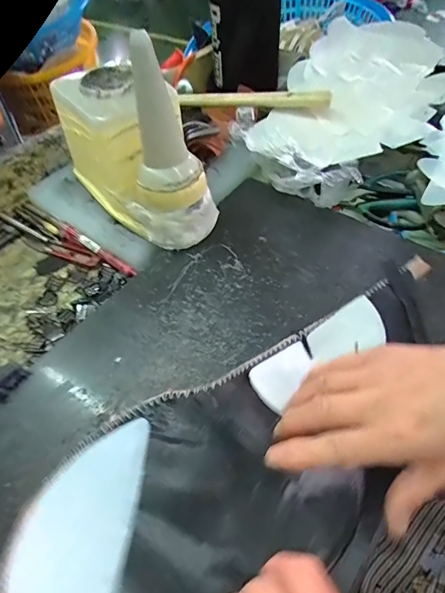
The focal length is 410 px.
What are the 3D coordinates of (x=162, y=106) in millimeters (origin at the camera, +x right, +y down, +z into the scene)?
(-55, -175, 381)

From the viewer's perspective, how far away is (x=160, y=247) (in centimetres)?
46.6

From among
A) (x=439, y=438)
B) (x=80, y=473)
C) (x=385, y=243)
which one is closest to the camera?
(x=439, y=438)

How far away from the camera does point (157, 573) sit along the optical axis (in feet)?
0.805

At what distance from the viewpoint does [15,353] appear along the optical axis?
1.372 ft

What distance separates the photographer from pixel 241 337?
383 mm

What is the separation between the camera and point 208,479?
266 mm

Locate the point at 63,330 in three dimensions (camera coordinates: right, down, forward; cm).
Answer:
(-16.5, 3.5, 42.6)

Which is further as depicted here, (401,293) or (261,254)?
(261,254)

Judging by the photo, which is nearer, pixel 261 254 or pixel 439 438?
pixel 439 438

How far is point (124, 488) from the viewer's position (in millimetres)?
272

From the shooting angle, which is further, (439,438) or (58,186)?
(58,186)

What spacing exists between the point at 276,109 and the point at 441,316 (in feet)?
1.172

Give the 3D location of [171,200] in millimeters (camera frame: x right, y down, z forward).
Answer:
(-52, -97, 415)

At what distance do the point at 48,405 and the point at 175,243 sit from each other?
0.207m

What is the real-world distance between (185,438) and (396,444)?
12.9cm

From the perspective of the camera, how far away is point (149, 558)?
0.250 m

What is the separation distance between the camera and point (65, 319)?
0.437 meters

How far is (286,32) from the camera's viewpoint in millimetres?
1184

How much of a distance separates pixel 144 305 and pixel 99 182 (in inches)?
6.79

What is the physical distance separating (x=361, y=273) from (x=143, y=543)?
1.003 ft

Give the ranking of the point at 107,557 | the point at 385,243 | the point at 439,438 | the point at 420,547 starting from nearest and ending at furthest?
1. the point at 439,438
2. the point at 107,557
3. the point at 420,547
4. the point at 385,243

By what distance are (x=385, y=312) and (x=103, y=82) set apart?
38.9cm
